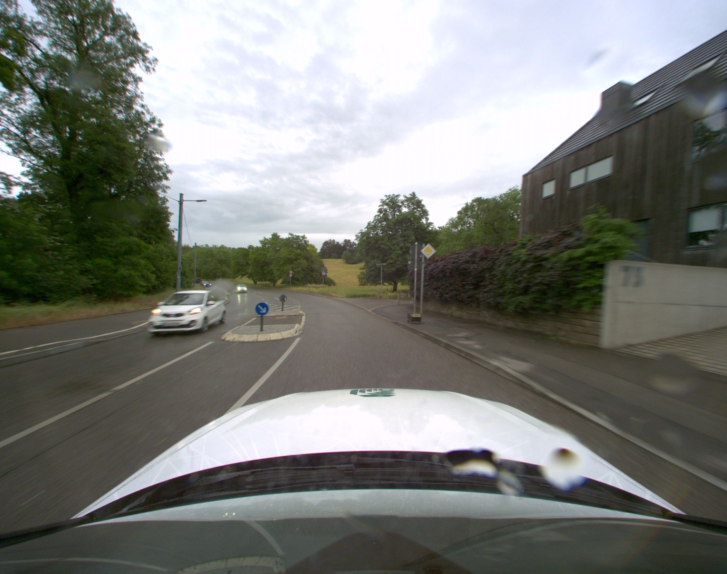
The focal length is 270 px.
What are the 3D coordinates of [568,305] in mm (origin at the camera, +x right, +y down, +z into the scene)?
(4697, 470, 6388)

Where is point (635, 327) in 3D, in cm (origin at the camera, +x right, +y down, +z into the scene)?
(565, 87, 577)

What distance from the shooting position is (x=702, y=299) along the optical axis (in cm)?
614

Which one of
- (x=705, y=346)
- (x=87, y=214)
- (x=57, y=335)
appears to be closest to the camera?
(x=705, y=346)

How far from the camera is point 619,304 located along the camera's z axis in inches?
224

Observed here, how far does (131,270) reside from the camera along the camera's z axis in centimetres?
1984

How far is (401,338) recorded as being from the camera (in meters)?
7.71

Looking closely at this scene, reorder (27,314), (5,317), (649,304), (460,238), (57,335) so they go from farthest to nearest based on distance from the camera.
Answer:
(460,238) > (27,314) > (5,317) > (57,335) > (649,304)

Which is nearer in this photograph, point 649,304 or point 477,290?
point 649,304

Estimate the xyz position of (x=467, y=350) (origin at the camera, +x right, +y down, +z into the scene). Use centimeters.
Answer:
(206, 134, 567)

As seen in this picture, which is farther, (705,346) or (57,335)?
(57,335)

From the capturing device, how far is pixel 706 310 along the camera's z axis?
617 centimetres

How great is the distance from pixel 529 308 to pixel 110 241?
87.3 ft

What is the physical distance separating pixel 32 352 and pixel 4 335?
3013 mm

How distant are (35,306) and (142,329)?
5.00 meters

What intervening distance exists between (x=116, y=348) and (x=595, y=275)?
11.8m

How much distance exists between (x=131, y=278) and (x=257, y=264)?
5155cm

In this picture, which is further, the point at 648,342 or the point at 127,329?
the point at 127,329

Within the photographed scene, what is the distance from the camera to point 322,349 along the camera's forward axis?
6594mm

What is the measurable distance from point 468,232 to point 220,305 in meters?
60.7

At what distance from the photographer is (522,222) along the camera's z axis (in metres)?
15.9

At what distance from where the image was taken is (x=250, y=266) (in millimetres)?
64284

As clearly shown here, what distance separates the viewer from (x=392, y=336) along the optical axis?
8167 mm
